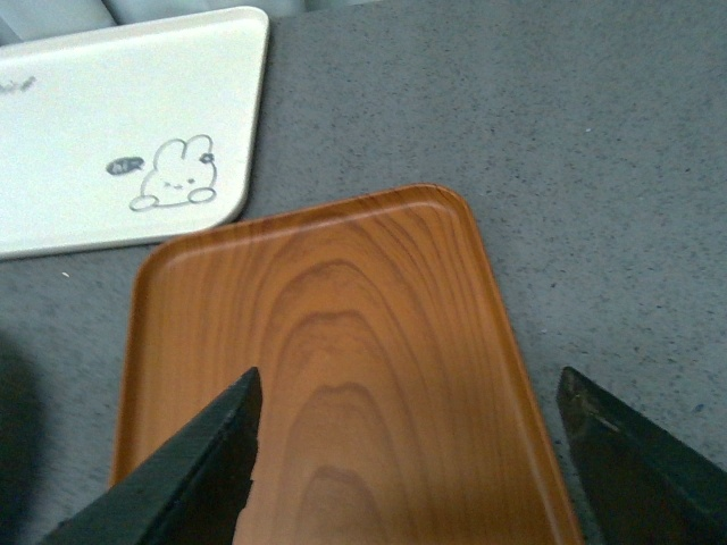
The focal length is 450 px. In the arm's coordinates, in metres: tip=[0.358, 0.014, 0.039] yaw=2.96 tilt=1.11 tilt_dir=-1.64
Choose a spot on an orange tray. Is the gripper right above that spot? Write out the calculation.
Orange tray: pixel (402, 430)
Going straight down, the gripper lands at: (438, 480)
Gap right in the picture: about -0.016 m
Gap up in the picture: about 0.023 m
Picture right, in the arm's axes = (cos(yaw), sin(yaw)) = (cos(2.96), sin(2.96)) = (-0.984, 0.181)
Picture up, in the arm's axes = (-sin(yaw), cos(yaw)) = (-0.181, -0.984)
Move = gap right * picture right + gap up * picture up = -0.016 * (-0.984, 0.181) + 0.023 * (-0.181, -0.984) = (0.012, -0.026) m
New position = tip + move = (0.358, 0.014) + (0.012, -0.026) = (0.370, -0.012) m
Distance to move = sqrt(0.012^2 + (-0.026)^2) = 0.029 m
Lined up (within 0.02 m)? 0.029 >= 0.02, so no
